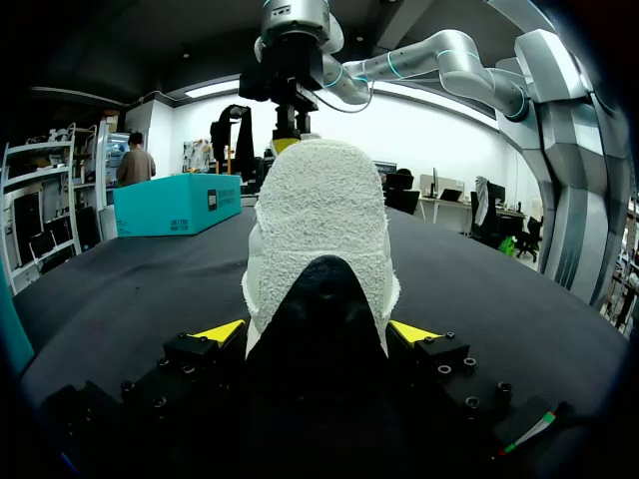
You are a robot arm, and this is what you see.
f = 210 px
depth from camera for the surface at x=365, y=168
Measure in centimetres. 9
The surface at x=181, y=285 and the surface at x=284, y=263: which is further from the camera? surface at x=181, y=285
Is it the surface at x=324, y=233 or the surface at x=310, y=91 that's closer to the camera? surface at x=324, y=233
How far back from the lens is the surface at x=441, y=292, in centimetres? 19
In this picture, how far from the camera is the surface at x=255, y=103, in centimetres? 270
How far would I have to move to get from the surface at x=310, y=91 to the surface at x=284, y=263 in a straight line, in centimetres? 25
